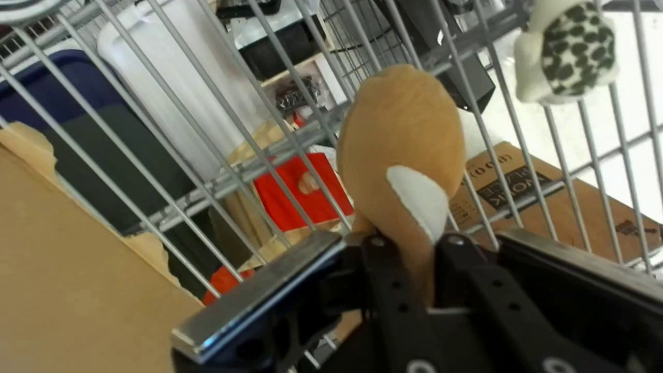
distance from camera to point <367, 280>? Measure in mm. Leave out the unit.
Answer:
111
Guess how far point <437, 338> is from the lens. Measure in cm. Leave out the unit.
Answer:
7.7
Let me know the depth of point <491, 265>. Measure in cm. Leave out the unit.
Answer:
10.7
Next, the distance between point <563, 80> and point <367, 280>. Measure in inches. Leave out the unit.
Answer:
6.2
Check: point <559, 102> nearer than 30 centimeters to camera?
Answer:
Yep
